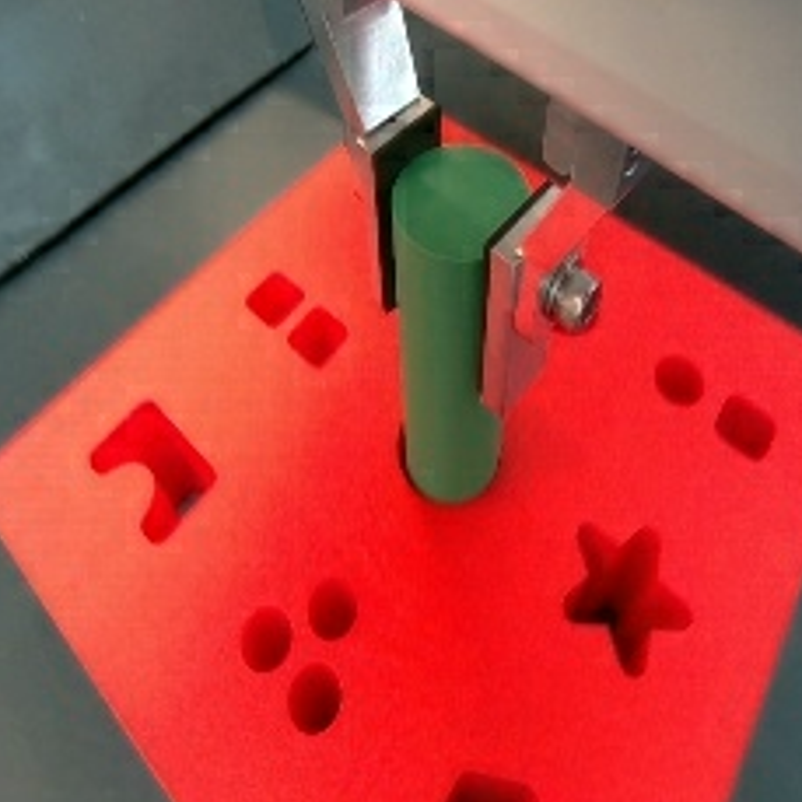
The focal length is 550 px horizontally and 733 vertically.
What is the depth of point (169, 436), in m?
0.201
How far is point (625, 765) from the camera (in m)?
0.143
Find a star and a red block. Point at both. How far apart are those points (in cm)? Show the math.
Star: pixel (621, 590), depth: about 18.8 cm
Red block: pixel (313, 656), depth: about 15.6 cm
Offset across the image: about 10.0 cm
Depth offset = 18.8 - 15.6 = 3.2 cm
Distance = sqrt(offset across the image^2 + depth offset^2) = sqrt(10.0^2 + 3.2^2) = 10.5 cm
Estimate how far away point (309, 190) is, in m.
0.245
